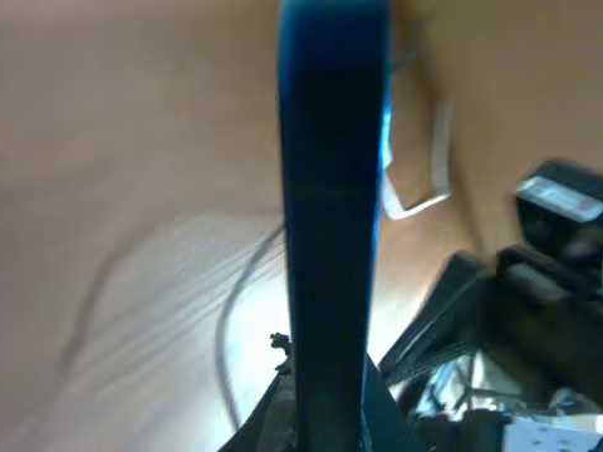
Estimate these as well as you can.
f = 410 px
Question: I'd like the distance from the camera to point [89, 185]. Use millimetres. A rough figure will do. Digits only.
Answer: 336

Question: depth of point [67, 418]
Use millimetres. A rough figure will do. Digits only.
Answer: 301

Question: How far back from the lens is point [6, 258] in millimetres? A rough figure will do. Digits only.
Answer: 291

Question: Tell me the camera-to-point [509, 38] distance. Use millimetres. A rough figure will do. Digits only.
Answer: 766

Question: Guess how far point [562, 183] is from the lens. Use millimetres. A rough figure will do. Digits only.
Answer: 154

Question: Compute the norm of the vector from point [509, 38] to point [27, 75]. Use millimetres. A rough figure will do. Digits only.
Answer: 802

